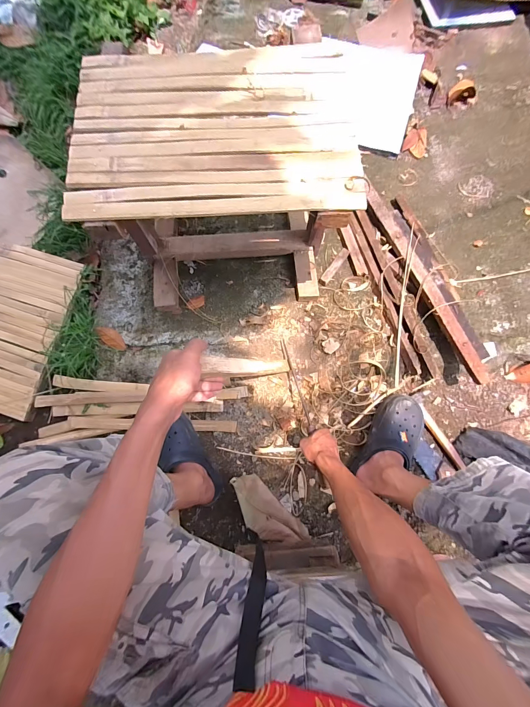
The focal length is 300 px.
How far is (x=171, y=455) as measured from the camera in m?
0.72

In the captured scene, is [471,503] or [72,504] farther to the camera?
[471,503]

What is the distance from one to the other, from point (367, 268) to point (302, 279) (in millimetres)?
191

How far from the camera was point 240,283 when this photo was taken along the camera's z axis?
874 millimetres

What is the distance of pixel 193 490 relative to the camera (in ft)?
2.13

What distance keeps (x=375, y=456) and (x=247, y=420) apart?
336 mm

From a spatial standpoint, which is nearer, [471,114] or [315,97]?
[315,97]

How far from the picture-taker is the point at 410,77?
39.01 inches

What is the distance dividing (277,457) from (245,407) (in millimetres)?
157

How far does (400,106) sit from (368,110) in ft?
0.36

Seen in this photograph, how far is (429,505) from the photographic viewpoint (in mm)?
557

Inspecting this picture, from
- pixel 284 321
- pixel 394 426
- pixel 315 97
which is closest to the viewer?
pixel 315 97

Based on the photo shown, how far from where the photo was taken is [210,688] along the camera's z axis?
33.4cm

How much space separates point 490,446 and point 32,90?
1.82m

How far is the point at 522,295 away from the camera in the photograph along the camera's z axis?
2.778ft

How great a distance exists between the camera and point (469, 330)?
76.1 centimetres

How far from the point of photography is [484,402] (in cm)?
81.9

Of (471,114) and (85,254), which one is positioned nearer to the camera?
(85,254)

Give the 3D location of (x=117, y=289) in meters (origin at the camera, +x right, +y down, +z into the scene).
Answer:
(-0.432, -0.188, 0.874)

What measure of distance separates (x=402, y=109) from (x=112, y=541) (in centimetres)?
133.8

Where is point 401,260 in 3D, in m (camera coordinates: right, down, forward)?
(0.380, -0.258, 0.832)

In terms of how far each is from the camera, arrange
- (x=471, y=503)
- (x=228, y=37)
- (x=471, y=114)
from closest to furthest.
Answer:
1. (x=471, y=503)
2. (x=471, y=114)
3. (x=228, y=37)

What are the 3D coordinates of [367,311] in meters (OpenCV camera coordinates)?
(0.288, -0.118, 0.844)
